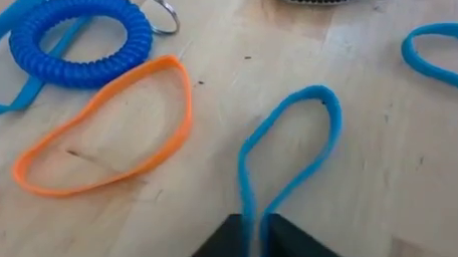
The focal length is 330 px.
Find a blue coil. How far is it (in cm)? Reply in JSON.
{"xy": [89, 74], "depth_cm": 12.0}
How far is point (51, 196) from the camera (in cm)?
10.4
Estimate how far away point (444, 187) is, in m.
0.115
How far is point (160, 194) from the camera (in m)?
0.107
